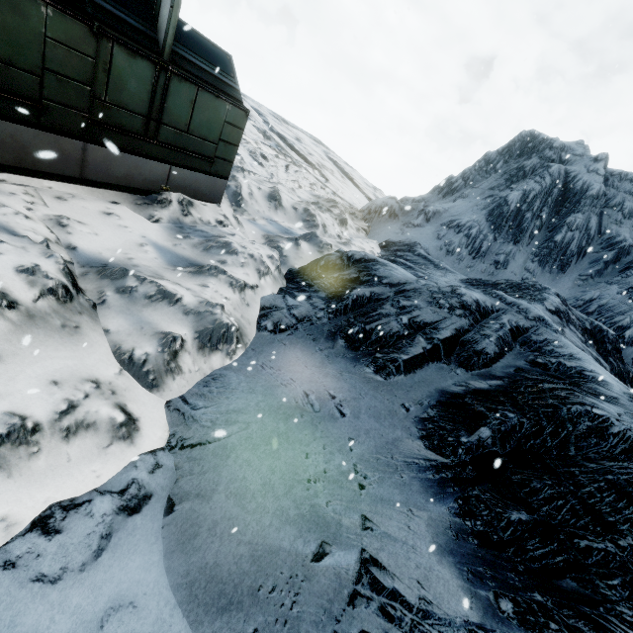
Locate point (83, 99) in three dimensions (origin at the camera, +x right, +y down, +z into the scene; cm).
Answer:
(-410, -382, 557)

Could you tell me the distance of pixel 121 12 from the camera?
5.75 m

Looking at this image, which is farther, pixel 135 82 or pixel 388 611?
pixel 135 82

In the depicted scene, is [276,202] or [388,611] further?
[276,202]

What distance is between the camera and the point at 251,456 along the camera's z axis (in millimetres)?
3955

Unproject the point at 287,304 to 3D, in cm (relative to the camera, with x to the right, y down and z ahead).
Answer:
(-64, -27, 698)

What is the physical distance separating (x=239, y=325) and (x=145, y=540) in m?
3.40

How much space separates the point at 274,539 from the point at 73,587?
1.69 meters

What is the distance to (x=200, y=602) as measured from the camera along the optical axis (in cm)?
280

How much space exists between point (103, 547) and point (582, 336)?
12.5 meters

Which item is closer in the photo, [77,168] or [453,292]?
[77,168]

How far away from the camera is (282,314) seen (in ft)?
21.7

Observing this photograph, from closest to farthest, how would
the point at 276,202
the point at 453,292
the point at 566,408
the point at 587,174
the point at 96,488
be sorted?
the point at 96,488
the point at 566,408
the point at 453,292
the point at 276,202
the point at 587,174

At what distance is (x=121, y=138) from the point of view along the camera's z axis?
6.37 metres

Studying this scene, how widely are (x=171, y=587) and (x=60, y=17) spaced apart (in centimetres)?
771

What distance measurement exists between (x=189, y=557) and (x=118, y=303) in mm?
3444

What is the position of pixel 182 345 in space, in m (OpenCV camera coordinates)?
(-1.96, 0.43, 4.62)

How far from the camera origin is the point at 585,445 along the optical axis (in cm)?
427

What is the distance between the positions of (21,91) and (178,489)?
21.0ft

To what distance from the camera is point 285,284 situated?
8352mm

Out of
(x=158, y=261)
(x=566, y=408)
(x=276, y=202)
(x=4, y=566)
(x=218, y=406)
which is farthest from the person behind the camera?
(x=276, y=202)

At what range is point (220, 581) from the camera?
2928mm

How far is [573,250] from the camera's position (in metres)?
17.9
